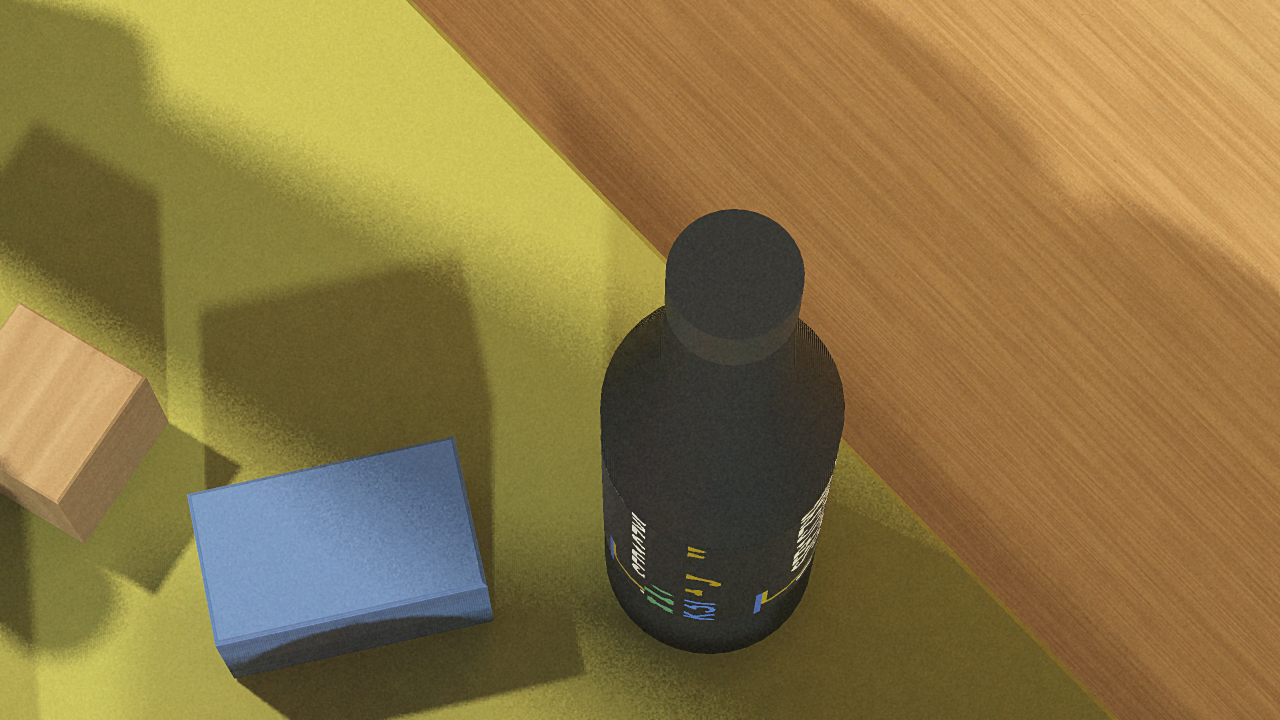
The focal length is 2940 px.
When the bottle at (719,441) and the block at (69,423) are compared by distance to the camera, the closer is the bottle.
Going straight from the block at (69,423) to the bottle at (719,441) covers 0.222m.
Looking at point (753,613) and point (824,7), the camera sits closer to point (753,613).
Weighing point (733,518) against point (828,510) for camera distance, the nearer is point (733,518).
In this photo, of point (82,485) and point (969,153), the more distant one is point (969,153).
The distance from point (733,518) to point (828,510) is 0.150m.
